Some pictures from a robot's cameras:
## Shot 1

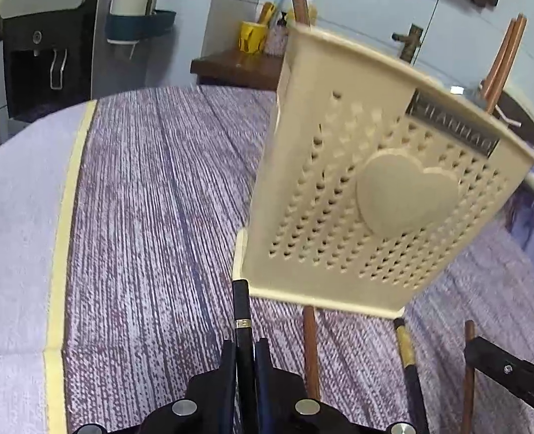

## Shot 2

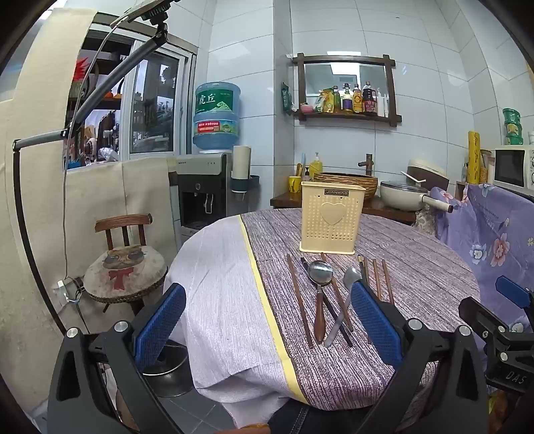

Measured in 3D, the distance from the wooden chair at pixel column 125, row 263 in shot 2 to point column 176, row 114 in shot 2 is 35.5 inches.
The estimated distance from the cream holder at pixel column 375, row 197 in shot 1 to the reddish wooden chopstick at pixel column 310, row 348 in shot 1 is 3.7 inches.
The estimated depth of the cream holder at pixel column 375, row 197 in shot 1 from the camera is 5.5 inches.
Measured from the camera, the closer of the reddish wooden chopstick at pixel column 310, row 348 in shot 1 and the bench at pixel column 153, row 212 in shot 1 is the reddish wooden chopstick.
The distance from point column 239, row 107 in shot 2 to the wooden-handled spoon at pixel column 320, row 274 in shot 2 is 44.3 inches.
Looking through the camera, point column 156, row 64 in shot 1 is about 30.1 inches away.
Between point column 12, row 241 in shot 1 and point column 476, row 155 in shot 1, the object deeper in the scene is point column 12, row 241 in shot 1.
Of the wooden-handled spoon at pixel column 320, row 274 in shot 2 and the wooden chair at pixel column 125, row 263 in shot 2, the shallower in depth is the wooden-handled spoon.
